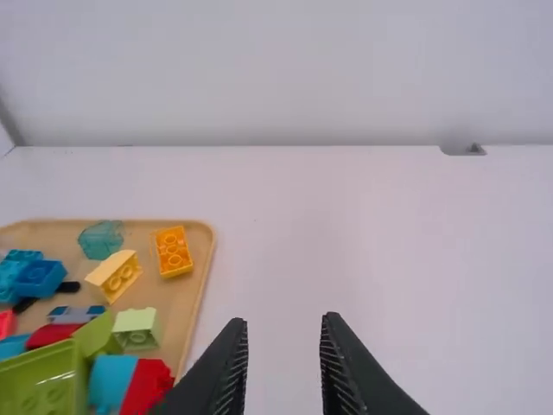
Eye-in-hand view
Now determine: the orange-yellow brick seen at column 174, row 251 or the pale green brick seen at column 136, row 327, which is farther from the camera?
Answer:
The orange-yellow brick is deeper.
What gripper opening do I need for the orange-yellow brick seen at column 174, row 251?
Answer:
About 1.3 inches.
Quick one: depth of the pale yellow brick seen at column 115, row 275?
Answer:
12.7 inches or so.
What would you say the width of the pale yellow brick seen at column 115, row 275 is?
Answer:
Around 1.4 inches, I'd say.
